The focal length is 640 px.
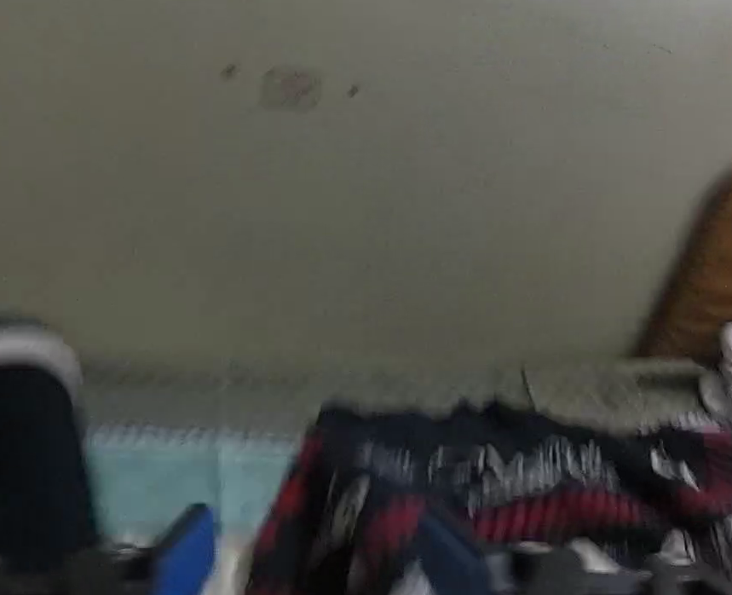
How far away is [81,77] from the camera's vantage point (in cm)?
35.6

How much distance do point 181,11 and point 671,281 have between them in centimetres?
42.3

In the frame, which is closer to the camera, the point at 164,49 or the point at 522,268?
the point at 164,49

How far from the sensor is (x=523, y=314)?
0.476m

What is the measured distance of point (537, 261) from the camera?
18.18 inches

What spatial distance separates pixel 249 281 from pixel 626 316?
0.988ft

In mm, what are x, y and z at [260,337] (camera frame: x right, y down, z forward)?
(-76, 29, 452)

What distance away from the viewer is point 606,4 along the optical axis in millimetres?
383

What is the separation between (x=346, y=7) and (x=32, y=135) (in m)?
0.218

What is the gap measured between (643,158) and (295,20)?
0.270 m

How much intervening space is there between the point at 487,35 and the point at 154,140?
225 millimetres

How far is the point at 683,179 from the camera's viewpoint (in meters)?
0.448

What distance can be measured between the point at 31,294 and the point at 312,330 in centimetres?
20.8

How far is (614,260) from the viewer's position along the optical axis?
470 millimetres

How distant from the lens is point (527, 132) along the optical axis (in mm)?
420

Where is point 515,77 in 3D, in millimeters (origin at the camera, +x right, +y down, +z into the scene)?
(102, -149, 401)

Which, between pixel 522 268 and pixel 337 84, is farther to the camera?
pixel 522 268

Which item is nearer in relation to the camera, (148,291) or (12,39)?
(12,39)

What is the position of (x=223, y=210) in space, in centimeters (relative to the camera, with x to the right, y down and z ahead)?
(-9.4, -5.8, 41.1)

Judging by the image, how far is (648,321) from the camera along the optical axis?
0.493 metres

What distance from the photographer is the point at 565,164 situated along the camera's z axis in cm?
43.3
